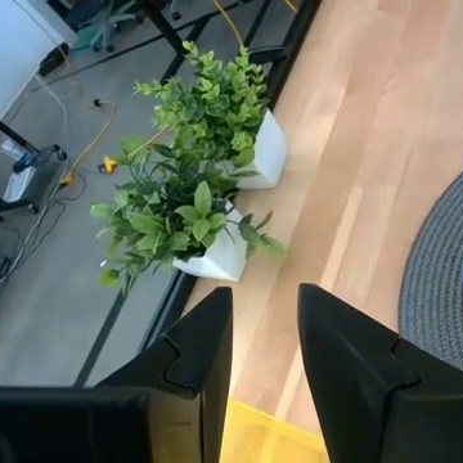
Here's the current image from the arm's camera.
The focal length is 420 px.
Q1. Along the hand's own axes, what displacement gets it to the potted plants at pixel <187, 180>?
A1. left by 3.9 cm, down by 2.8 cm and forward by 28.1 cm

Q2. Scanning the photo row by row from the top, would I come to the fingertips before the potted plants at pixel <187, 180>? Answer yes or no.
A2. no

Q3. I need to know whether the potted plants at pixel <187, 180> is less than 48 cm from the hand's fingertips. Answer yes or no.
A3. yes

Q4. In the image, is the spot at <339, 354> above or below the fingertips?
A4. below

